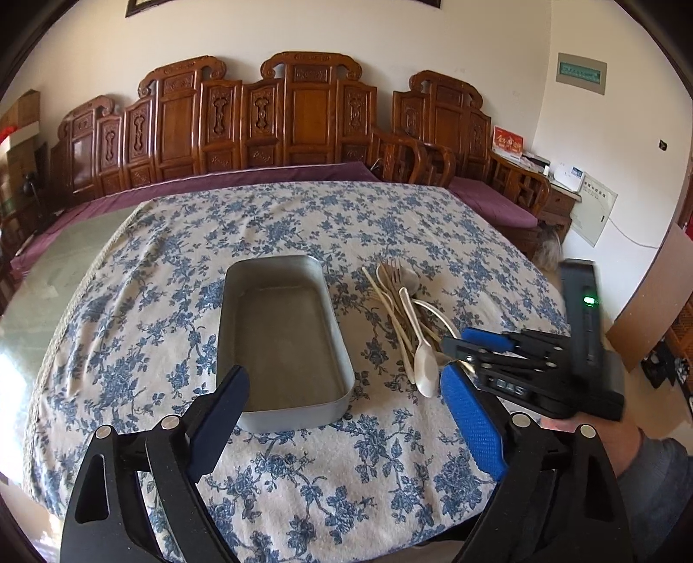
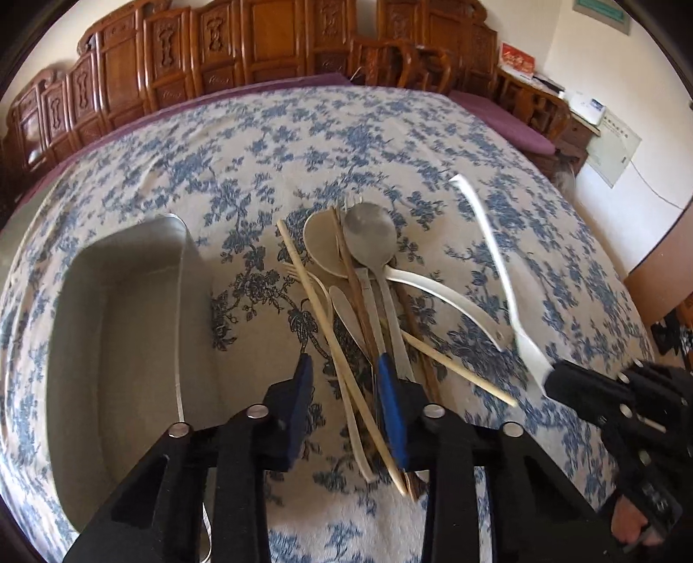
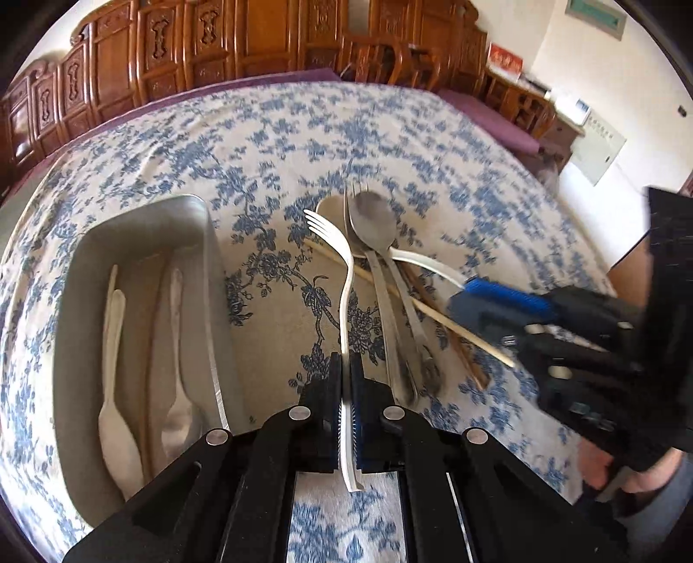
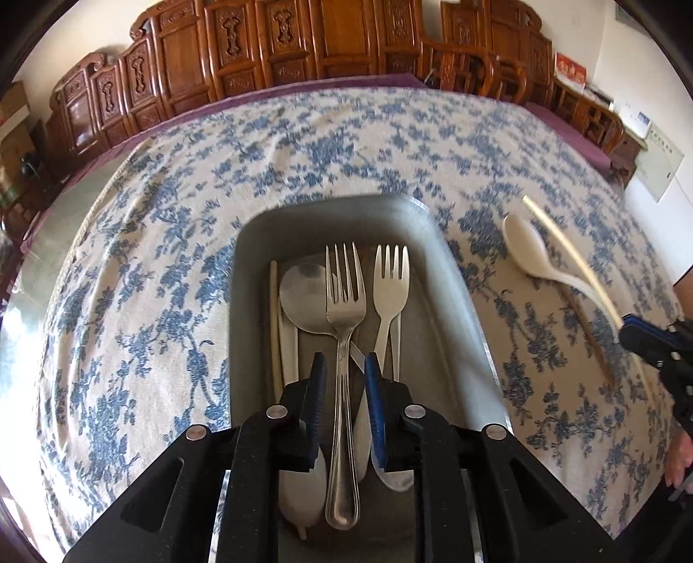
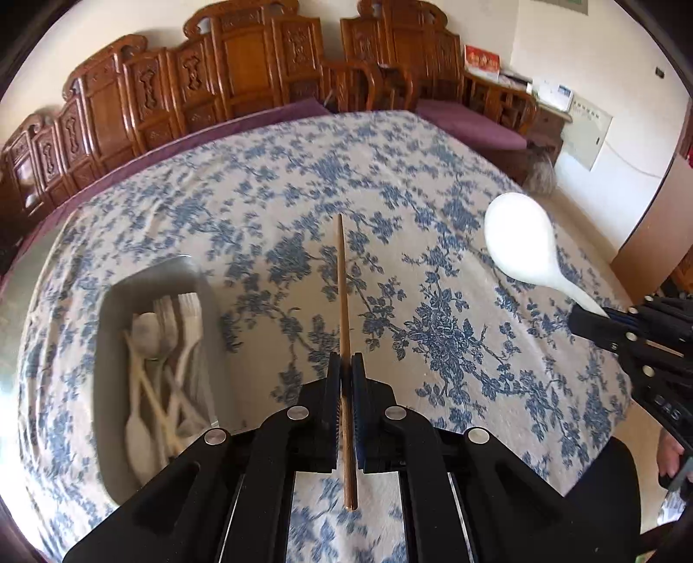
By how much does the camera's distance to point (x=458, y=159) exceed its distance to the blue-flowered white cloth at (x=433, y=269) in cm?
Around 16.2 cm deeper.
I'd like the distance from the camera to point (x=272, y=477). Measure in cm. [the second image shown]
Somewhere near 12.4 cm.
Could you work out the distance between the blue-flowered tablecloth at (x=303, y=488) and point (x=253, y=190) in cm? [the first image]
It comes to 68.4 cm.
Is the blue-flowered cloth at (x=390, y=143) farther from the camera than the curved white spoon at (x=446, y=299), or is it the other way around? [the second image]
the blue-flowered cloth
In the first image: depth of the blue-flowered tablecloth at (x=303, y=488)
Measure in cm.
Maybe 18.7 cm.
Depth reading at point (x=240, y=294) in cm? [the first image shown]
I'd estimate 35.1 cm.
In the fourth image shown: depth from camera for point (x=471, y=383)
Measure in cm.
About 12.9 cm.
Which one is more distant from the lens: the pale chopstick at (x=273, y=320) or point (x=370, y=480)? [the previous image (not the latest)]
That's the pale chopstick at (x=273, y=320).
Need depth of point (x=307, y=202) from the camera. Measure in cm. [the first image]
Depth: 61.2 cm.
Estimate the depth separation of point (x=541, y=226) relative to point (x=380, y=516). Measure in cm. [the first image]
122.0 cm more distance.
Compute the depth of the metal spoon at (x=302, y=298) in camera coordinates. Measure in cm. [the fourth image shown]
Roughly 17.2 cm.
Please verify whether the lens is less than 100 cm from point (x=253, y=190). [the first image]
yes
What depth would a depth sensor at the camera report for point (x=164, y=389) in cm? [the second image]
Looks like 14.2 cm.
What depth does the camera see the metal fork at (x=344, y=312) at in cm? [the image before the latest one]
The metal fork at (x=344, y=312) sits about 16.9 cm away.
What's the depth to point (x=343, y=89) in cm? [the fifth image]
Its depth is about 76.8 cm.
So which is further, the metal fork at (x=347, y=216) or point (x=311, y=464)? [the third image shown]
The metal fork at (x=347, y=216).
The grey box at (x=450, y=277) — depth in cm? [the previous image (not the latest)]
That's 14.0 cm.
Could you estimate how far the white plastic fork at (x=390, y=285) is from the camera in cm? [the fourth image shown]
About 17.9 cm from the camera.
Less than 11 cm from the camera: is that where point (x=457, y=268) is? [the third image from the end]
no
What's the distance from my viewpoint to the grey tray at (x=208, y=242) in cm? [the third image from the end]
The grey tray at (x=208, y=242) sits about 13.9 cm away.
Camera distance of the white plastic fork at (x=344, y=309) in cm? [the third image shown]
It's roughly 15.5 cm from the lens.
